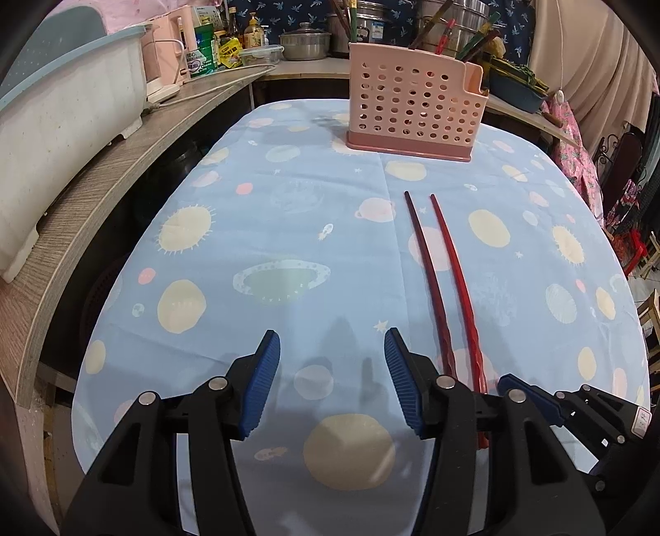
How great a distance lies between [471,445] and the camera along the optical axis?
0.046m

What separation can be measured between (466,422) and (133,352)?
0.728 ft

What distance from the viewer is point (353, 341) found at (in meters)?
0.165

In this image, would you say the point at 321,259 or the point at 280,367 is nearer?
the point at 280,367

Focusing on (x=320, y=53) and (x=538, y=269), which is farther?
(x=320, y=53)

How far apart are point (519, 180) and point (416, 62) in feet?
0.765

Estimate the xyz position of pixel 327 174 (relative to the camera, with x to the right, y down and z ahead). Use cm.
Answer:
(-0.4, -10.5, 27.5)

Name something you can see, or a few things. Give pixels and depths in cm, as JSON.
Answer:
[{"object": "tablecloth", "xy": [313, 231], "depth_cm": 22.3}]

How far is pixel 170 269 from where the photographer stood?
198 mm

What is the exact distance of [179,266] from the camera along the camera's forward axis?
200 mm

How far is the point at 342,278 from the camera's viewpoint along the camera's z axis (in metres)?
0.194

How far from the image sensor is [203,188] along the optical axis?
0.266 meters

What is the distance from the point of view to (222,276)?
0.195 metres

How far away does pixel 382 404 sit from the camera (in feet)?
0.459

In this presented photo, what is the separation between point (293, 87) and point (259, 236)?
2.079ft

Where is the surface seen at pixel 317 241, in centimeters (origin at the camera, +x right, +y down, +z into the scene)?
(-1.1, -2.2, 21.6)

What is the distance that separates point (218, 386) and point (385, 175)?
26.8 centimetres

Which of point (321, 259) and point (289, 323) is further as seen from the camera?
point (321, 259)
